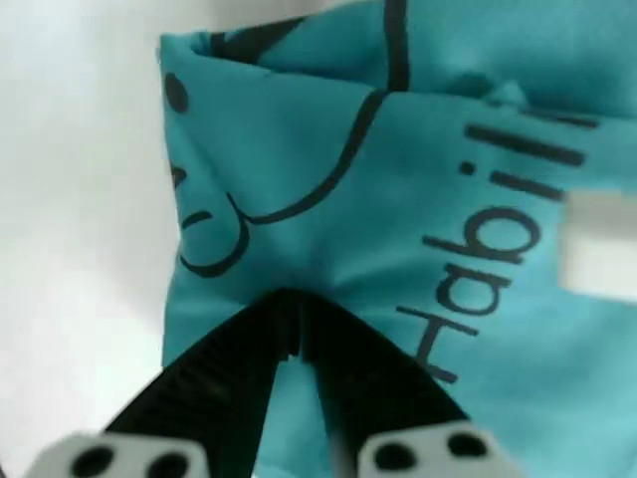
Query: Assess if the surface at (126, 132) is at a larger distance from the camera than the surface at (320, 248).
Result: yes
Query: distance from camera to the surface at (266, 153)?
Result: 0.138 meters
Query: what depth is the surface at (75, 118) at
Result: 0.168 meters
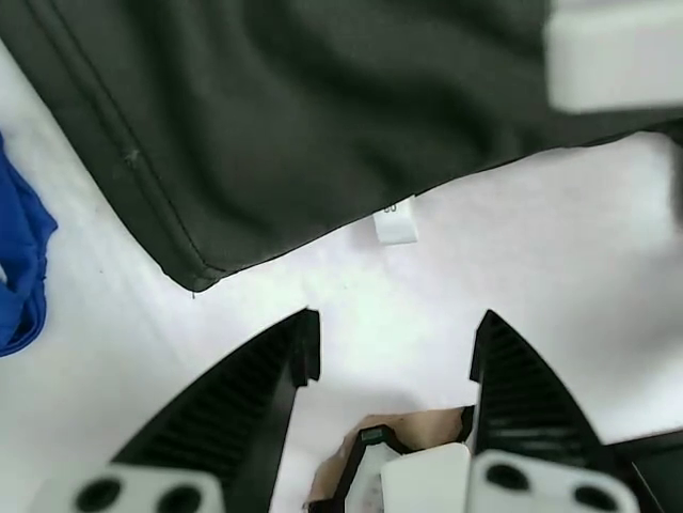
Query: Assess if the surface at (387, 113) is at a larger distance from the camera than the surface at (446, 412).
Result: no
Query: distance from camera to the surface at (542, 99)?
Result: 0.155 meters
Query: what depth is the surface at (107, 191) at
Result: 0.162 meters
